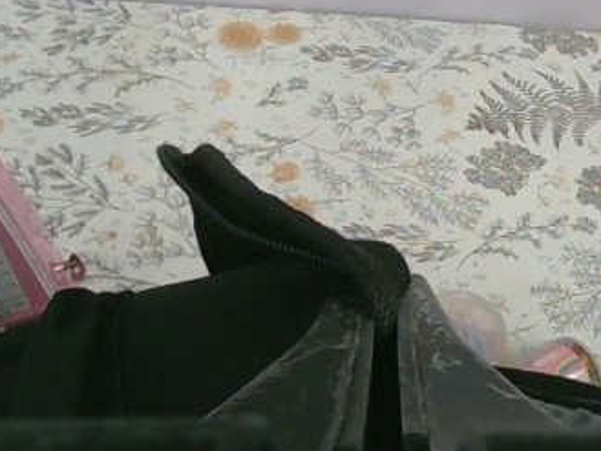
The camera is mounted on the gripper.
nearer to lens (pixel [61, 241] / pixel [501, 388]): Pixel [501, 388].
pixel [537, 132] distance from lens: 0.666 m.
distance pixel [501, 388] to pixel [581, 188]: 0.586 m.
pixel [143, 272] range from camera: 0.564 m.
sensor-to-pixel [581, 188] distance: 0.631 m.
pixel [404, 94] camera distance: 0.684 m.
